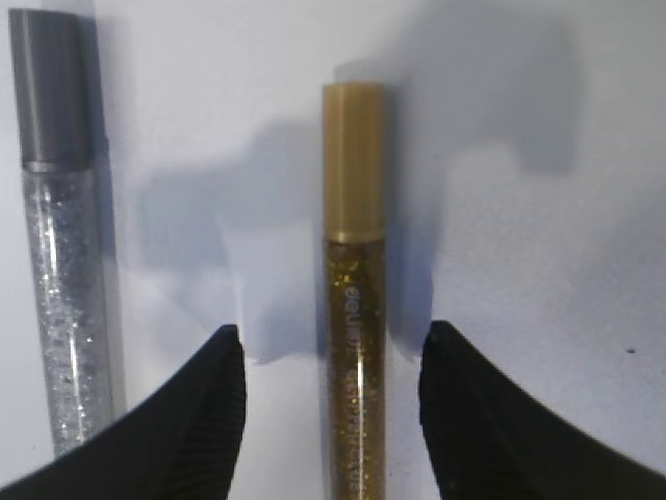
* **fingertips → the gold glue near column 354, row 293:** 1.6 centimeters
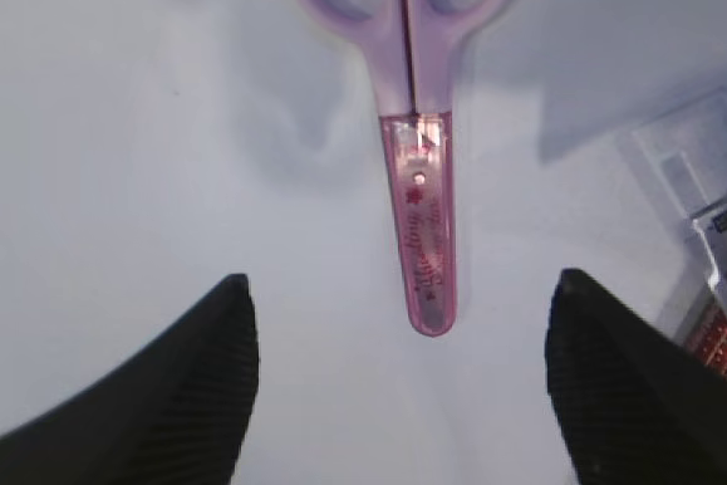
* **fingertips → the red glue pen near column 721, row 343:** 10.0 centimeters
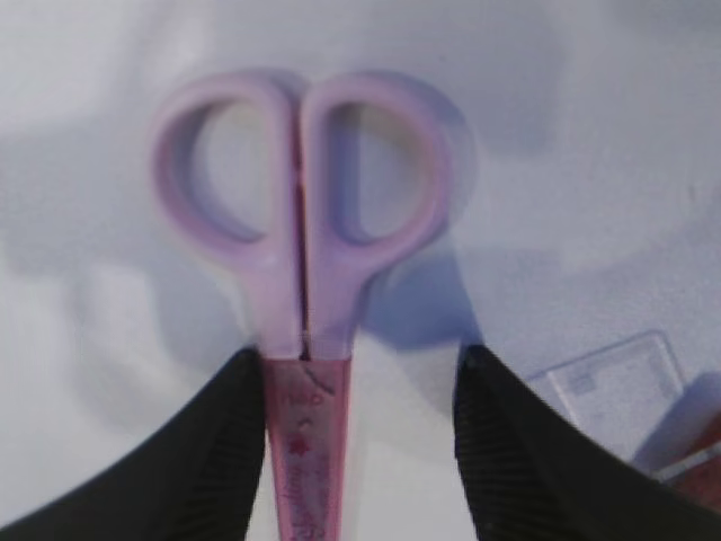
* **fingertips → the pink scissors near column 301, row 236:** 3.4 centimeters
